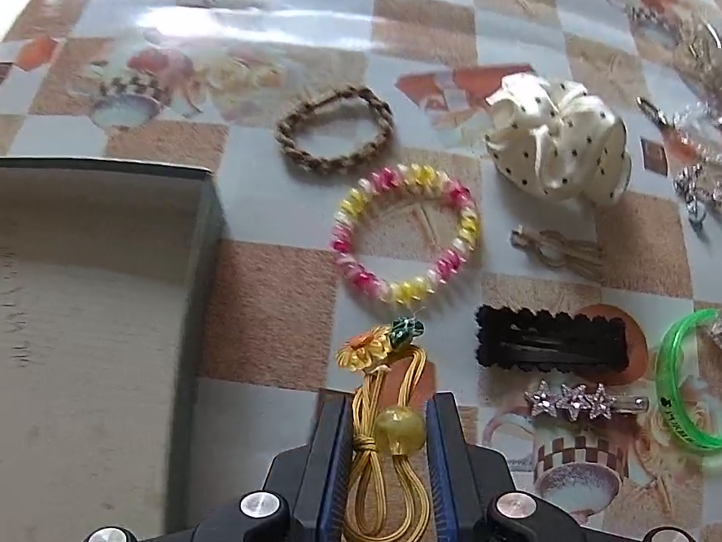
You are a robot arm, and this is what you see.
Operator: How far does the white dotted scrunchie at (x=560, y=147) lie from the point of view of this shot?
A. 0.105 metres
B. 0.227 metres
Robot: B.
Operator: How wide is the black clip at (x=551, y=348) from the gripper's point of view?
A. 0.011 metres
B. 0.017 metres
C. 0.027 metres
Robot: C.
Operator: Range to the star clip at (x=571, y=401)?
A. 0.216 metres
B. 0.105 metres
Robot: A.
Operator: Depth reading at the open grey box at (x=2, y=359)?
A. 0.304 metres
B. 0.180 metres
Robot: B.
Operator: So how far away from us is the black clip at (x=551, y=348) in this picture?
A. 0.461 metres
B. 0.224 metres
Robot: B.
